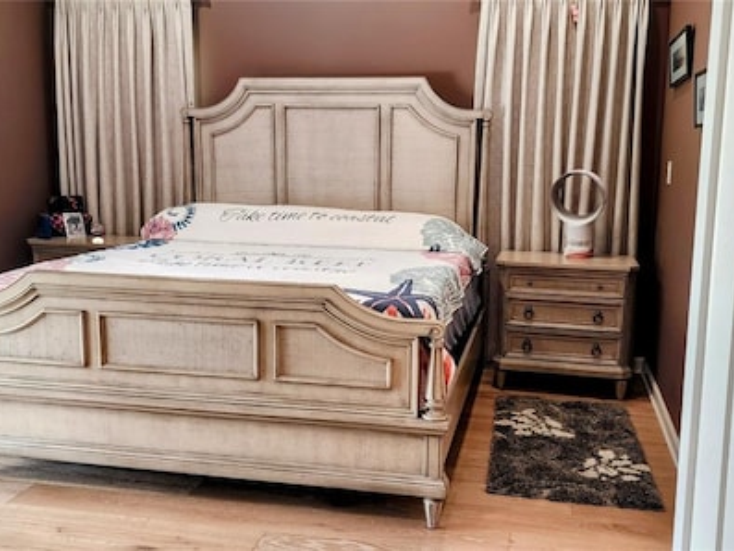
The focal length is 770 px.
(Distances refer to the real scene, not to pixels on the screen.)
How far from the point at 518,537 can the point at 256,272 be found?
4.41ft

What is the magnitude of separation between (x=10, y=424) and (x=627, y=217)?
3059 mm

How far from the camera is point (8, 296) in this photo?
2.64 metres

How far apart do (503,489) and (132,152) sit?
10.0 ft

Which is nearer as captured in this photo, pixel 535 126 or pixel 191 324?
pixel 191 324

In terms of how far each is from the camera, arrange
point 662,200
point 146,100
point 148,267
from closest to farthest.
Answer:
point 148,267 < point 662,200 < point 146,100

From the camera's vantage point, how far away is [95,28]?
454cm

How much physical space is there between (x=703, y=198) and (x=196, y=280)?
65.3 inches

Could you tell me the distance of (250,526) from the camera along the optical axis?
2448 millimetres

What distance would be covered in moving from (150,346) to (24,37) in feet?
9.02

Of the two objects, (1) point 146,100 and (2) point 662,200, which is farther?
(1) point 146,100

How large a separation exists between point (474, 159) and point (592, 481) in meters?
1.94

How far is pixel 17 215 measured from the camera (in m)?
4.47

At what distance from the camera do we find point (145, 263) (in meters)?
3.23

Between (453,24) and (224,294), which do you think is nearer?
(224,294)

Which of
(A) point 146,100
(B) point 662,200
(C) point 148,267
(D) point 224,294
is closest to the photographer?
(D) point 224,294

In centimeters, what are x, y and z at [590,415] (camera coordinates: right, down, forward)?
(102, 64, 349)

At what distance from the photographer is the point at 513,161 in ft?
13.6

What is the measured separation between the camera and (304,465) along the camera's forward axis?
2.51 meters

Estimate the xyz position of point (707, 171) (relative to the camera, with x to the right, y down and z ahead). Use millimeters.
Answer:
(551, -169, 1241)

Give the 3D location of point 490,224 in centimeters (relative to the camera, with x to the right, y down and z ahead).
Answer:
(68, -28, 424)

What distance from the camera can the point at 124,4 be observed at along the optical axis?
14.7ft

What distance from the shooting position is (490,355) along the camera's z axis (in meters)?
4.31
